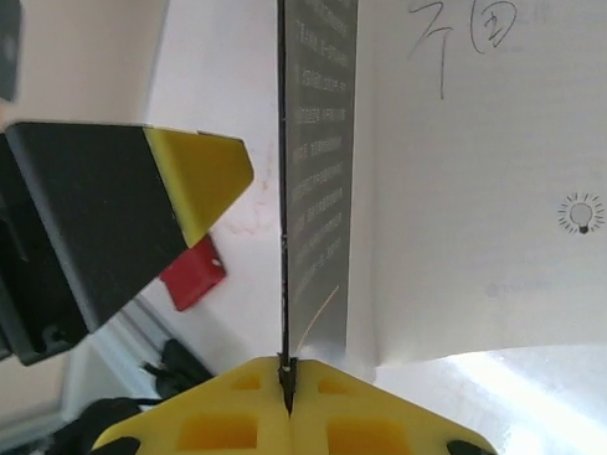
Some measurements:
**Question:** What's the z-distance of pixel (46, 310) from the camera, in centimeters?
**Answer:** 14.0

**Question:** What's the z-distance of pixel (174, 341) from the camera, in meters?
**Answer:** 0.511

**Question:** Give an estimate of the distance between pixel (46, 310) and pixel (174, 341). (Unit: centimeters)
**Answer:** 38.8

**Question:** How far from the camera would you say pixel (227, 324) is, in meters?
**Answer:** 0.461

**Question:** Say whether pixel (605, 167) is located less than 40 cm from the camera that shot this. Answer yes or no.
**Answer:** yes

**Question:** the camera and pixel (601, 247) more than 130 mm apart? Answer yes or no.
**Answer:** yes

